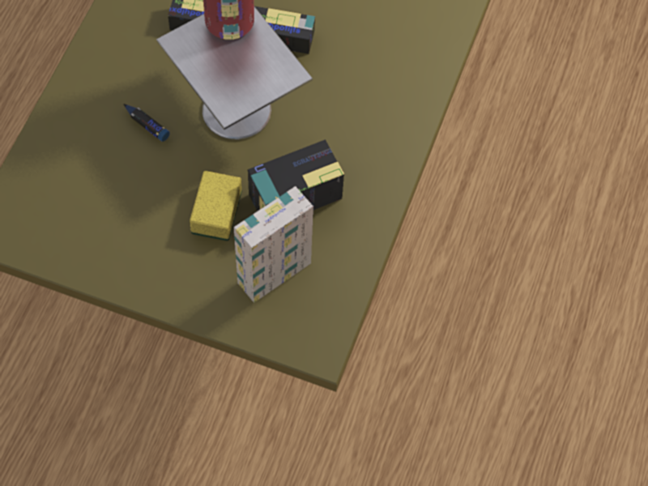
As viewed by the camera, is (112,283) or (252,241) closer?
(252,241)

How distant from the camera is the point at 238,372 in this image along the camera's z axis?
2849mm

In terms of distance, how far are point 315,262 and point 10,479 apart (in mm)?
1082

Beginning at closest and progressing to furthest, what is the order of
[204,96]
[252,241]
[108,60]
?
[252,241] < [204,96] < [108,60]

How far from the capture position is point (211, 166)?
2.021 meters

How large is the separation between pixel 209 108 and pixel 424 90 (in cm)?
36.6

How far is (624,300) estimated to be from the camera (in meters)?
2.947

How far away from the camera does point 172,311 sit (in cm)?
191.4

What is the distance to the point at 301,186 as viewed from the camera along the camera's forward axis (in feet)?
6.317

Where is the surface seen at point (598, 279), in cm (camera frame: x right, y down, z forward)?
(59.0, 7.8, 296.9)

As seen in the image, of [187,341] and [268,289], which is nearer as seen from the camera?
[268,289]

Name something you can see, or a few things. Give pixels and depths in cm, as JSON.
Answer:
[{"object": "marker", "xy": [148, 122], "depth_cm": 203.1}, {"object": "box", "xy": [274, 244], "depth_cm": 181.2}]

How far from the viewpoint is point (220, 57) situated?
1.942 m

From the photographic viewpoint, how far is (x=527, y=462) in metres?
2.777

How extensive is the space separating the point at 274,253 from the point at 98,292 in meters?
0.269

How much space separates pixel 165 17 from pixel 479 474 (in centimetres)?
116.7

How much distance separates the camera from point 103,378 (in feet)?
9.302

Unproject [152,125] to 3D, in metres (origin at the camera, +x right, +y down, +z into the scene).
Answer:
(-0.252, -0.173, 2.029)
